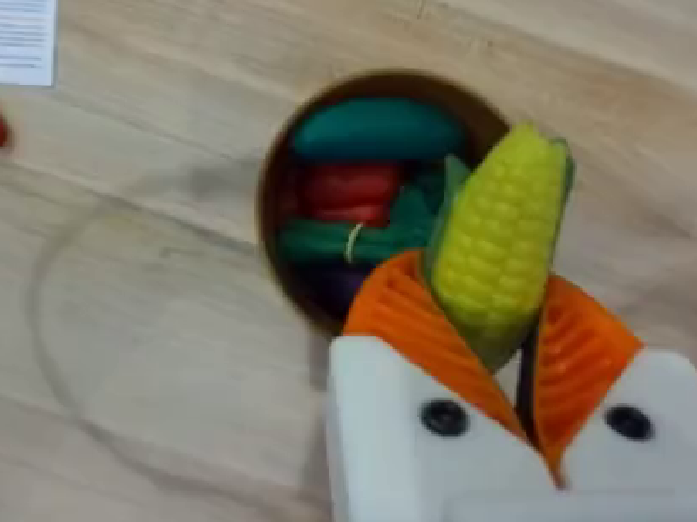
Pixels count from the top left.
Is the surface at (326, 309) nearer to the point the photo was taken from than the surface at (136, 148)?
yes

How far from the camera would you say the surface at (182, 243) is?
About 399 mm.

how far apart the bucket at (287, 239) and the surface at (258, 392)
approx 104 mm

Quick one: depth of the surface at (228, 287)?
Roughly 397 mm from the viewpoint.

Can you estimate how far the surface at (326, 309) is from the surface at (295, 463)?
Around 109 mm.

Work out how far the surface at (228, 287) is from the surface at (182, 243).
42 mm

